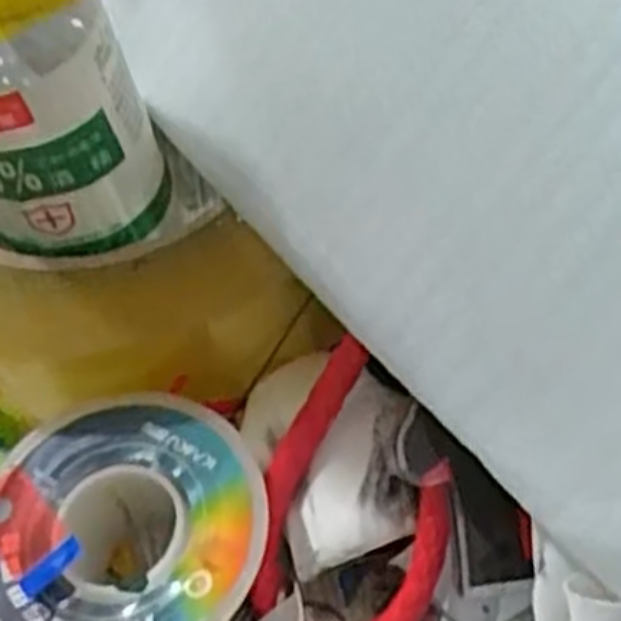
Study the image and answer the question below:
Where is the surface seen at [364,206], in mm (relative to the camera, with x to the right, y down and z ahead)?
(10, -19, 186)

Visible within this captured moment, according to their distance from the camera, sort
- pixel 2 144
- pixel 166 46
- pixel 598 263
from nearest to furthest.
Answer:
pixel 598 263 < pixel 2 144 < pixel 166 46

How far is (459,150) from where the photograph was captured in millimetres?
176

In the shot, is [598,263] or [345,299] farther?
[345,299]

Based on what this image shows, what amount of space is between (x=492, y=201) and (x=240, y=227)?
5.3cm

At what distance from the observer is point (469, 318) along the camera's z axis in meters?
0.173

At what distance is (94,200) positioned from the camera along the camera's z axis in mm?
202

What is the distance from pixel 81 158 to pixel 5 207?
0.067ft

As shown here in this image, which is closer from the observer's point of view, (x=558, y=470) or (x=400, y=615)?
(x=558, y=470)

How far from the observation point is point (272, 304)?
20.1 cm

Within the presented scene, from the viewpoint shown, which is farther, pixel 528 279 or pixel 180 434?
pixel 180 434

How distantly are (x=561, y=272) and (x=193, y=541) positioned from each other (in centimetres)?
8.1

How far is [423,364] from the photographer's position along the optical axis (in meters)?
0.177

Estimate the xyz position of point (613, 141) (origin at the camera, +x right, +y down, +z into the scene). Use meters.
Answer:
(0.049, -0.027, 0.161)

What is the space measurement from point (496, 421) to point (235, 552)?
0.175 ft

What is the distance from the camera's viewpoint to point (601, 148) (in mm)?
162

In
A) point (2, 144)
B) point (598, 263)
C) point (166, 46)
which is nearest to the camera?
point (598, 263)

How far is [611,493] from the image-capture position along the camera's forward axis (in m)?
0.157

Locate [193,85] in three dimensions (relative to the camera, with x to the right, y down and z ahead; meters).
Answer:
(-0.024, -0.047, 0.214)

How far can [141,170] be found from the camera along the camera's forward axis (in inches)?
8.15

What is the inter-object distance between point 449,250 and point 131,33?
93 millimetres

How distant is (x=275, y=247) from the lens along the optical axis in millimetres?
196
